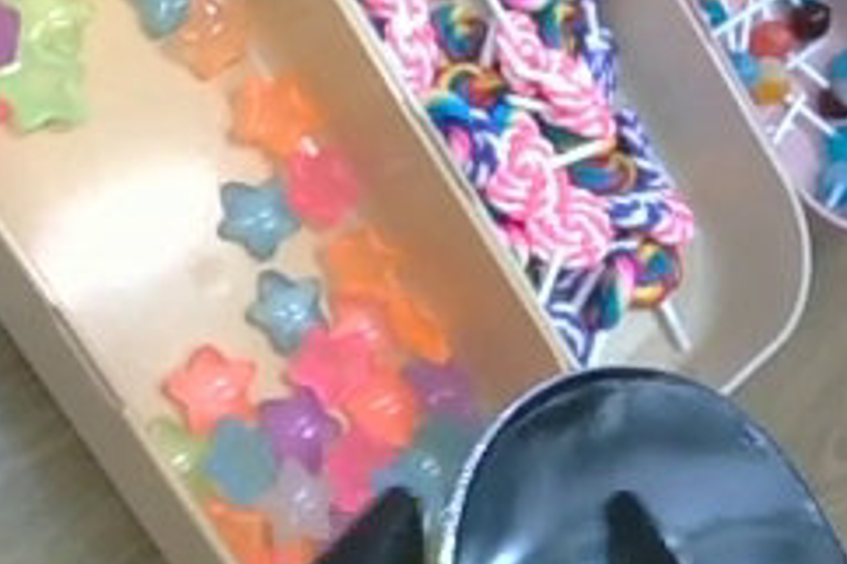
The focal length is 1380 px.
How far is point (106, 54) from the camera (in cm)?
33.2
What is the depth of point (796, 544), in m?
0.162
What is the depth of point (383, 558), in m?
0.129
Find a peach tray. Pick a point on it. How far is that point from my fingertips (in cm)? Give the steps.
Where the fingertips would meet: at (503, 519), depth ≈ 14.9 cm
Peach tray: at (82, 222), depth ≈ 32.2 cm
Ahead = object depth - fingertip depth = 32.2 - 14.9 = 17.3 cm
Right of the fingertips ≈ -10.7 cm
Down from the fingertips ≈ -4.8 cm
Straight-line distance = √(ahead² + right² + down²) = √(17.3² + (-10.7)² + (-4.8)²) = 20.9 cm
